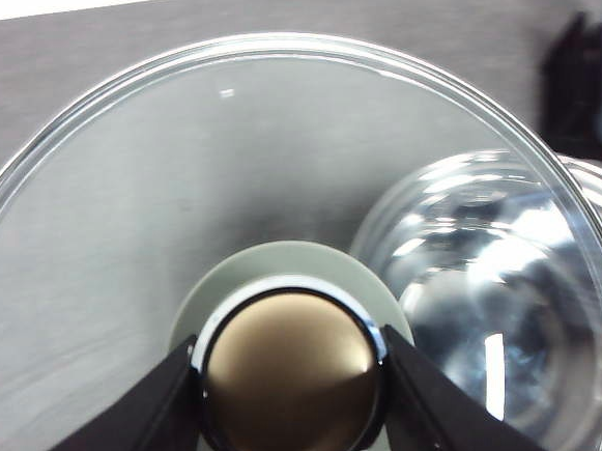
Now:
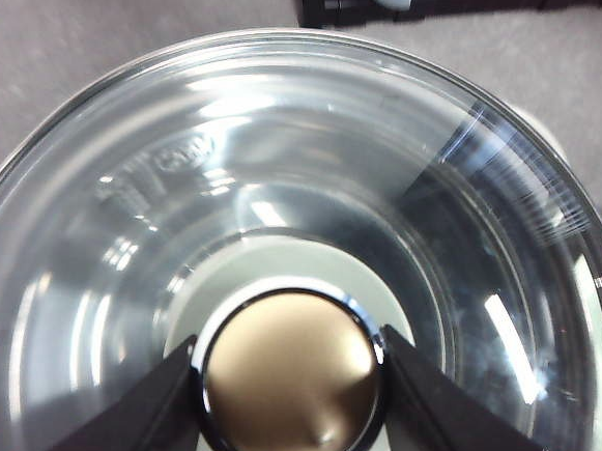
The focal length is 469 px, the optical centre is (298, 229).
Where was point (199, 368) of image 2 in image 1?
moved
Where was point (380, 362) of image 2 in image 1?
moved
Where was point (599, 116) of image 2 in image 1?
out of view
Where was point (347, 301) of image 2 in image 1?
moved
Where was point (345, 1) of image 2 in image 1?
[580, 138]
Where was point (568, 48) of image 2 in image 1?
out of view
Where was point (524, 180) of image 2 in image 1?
out of view
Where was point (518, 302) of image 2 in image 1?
out of view
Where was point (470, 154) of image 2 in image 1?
out of view
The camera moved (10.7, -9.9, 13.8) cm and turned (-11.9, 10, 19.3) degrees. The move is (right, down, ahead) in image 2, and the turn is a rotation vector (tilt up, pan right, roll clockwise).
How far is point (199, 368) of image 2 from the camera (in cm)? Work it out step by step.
Match in image 1: it moved, so can't triangulate
Depth by eye ≈ 10.7 cm
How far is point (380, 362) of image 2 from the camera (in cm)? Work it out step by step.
Match in image 1: it moved, so can't triangulate
Depth by eye ≈ 10.9 cm
